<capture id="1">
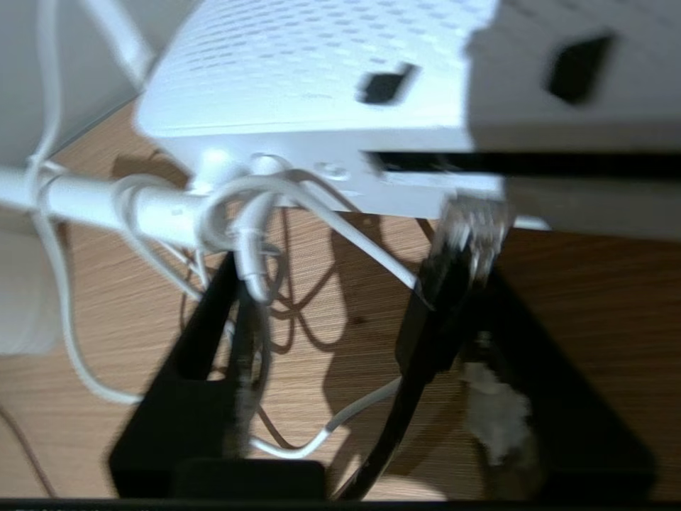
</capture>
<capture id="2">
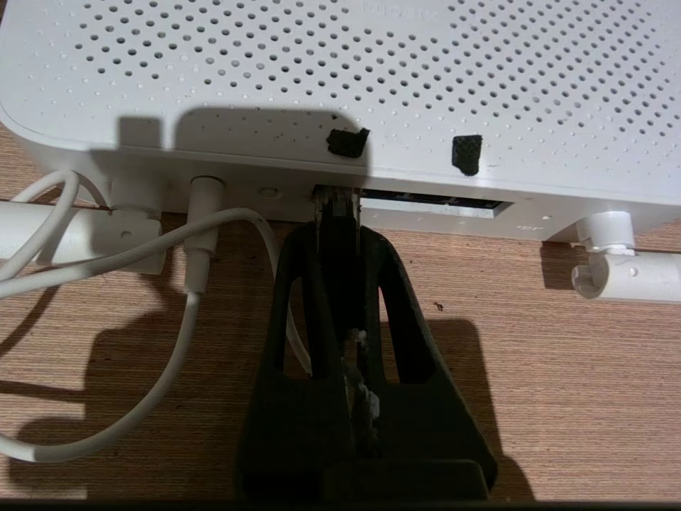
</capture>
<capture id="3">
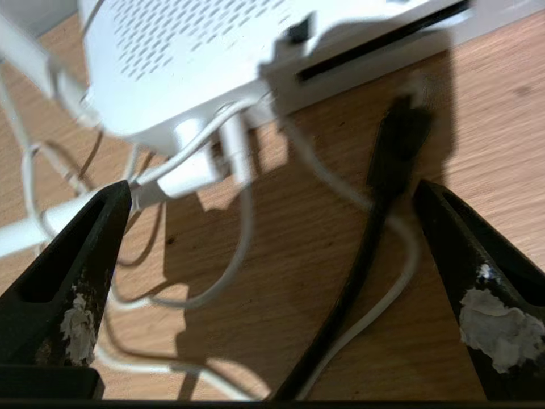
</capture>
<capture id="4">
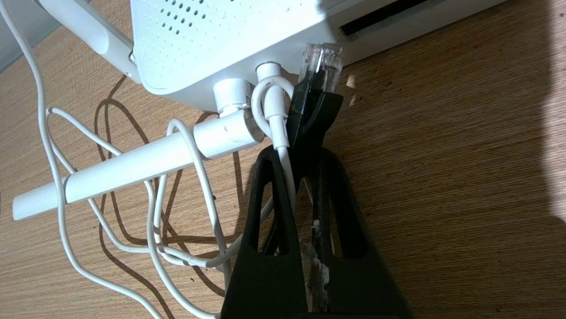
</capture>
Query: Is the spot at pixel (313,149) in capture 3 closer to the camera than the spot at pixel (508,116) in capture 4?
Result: No.
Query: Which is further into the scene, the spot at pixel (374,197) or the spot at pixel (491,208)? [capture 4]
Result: spot at pixel (374,197)
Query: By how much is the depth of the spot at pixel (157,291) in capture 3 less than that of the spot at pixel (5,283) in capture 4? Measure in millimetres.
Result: 80
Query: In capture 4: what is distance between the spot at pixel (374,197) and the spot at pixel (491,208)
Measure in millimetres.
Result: 38
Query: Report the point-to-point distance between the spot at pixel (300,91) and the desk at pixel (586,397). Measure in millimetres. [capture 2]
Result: 121
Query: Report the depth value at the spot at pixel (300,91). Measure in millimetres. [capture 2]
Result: 112
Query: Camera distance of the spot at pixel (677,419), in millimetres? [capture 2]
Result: 148
